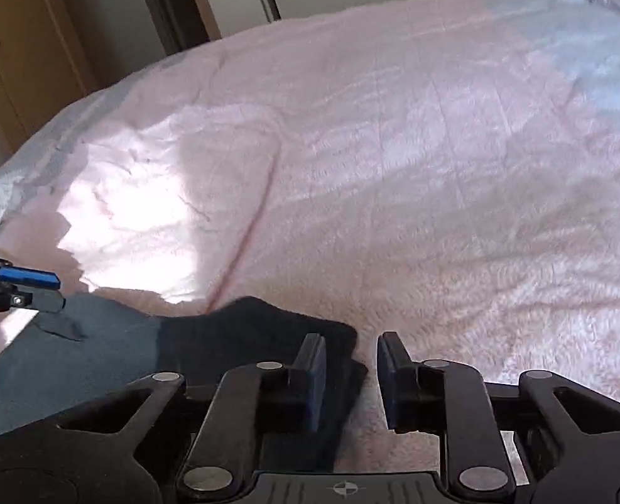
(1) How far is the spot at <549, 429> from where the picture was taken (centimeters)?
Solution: 6.7 cm.
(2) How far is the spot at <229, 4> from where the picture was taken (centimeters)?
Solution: 196.7 cm.
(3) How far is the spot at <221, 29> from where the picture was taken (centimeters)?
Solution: 203.0 cm.
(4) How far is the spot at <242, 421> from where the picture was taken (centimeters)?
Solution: 7.5 cm.
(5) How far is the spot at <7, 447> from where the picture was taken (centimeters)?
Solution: 5.8 cm.
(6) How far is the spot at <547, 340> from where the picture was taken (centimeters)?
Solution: 20.4 cm.
